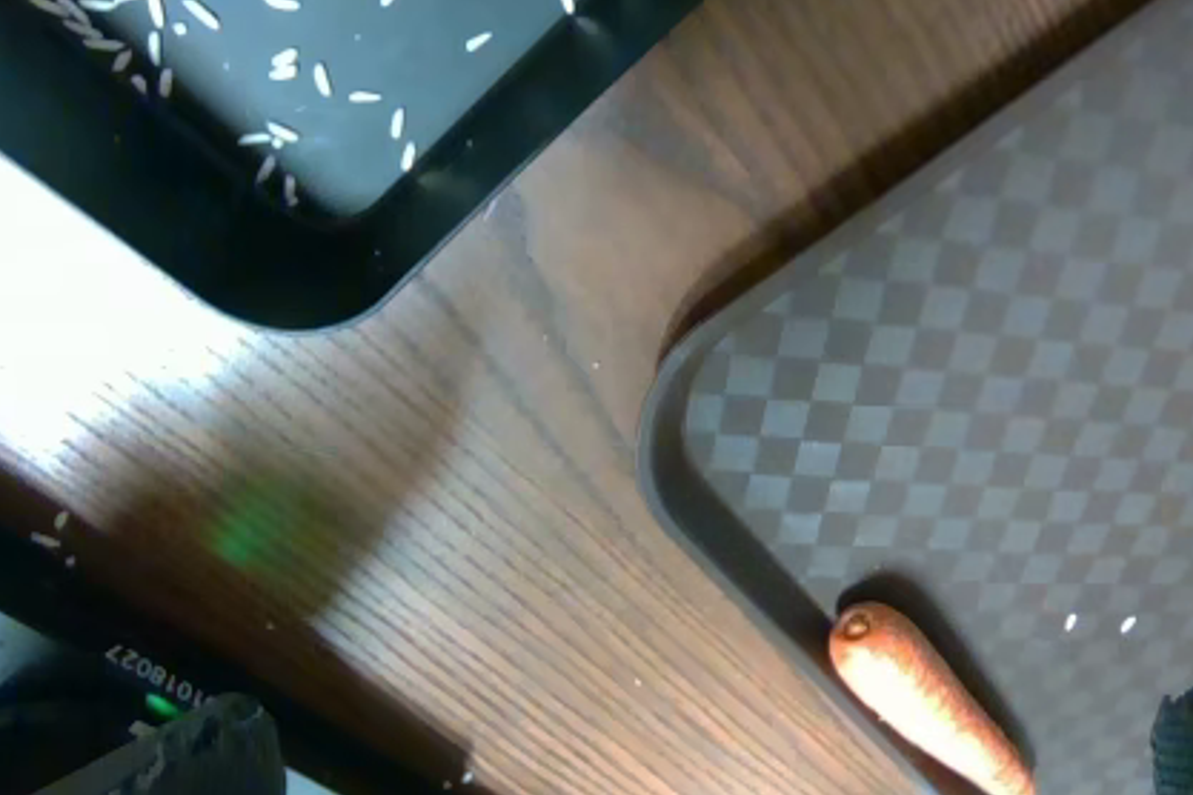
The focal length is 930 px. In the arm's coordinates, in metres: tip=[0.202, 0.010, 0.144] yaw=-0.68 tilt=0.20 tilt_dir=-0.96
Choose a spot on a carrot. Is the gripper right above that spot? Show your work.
Carrot: at (891, 667)
Spot straight below the gripper: (586, 245)
Error right in the picture: about 0.084 m
Error up in the picture: about -0.130 m
Picture right, in the arm's axes = (cos(yaw), sin(yaw)) = (cos(-0.68), sin(-0.68)) = (0.778, -0.629)
Picture up, in the arm's axes = (-sin(yaw), cos(yaw)) = (0.629, 0.778)
Move = error right * picture right + error up * picture up = 0.084 * (0.778, -0.629) + (-0.130) * (0.629, 0.778) = (-0.016, -0.154) m
New position = tip + move = (0.202, 0.010) + (-0.016, -0.154) = (0.186, -0.144) m
Distance to move = sqrt((-0.016)^2 + (-0.154)^2) = 0.155 m
Lined up (within 0.02 m)? 0.155 >= 0.02, so no
